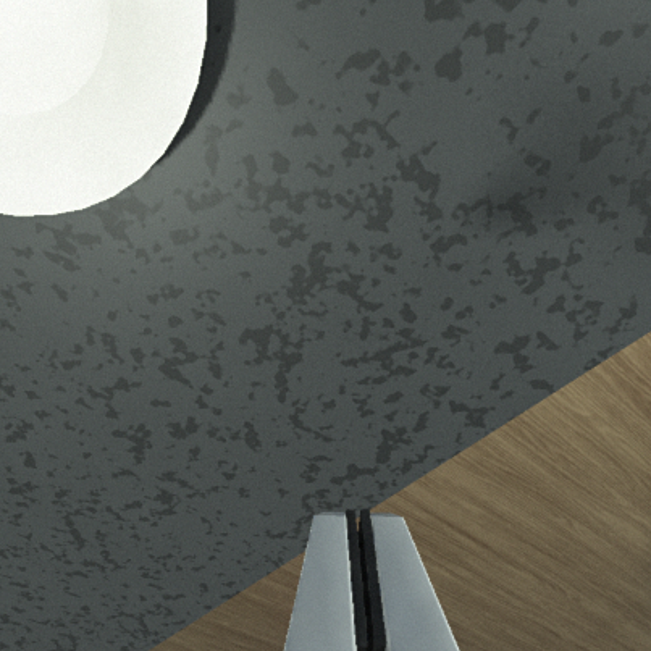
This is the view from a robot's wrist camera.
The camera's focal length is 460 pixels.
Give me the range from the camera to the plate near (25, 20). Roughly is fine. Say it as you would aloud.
five inches
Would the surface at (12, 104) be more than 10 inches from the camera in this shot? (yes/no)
no
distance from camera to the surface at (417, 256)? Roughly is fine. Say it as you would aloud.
seven inches
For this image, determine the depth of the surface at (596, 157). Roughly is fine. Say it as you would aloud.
seven inches
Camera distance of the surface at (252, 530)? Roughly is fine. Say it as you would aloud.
twelve inches
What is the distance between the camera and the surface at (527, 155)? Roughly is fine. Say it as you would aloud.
six inches
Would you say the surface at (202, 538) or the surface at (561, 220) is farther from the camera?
the surface at (202, 538)
